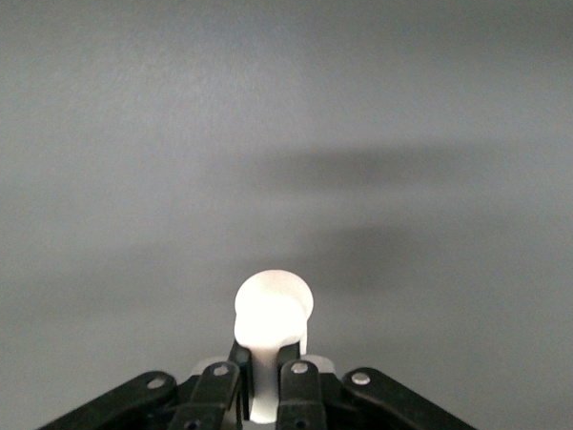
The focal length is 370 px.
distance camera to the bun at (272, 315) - 13.9 cm
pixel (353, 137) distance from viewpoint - 27.2 cm
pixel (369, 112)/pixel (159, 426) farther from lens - pixel (369, 112)
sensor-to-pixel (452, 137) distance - 27.3 cm
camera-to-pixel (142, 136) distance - 26.9 cm
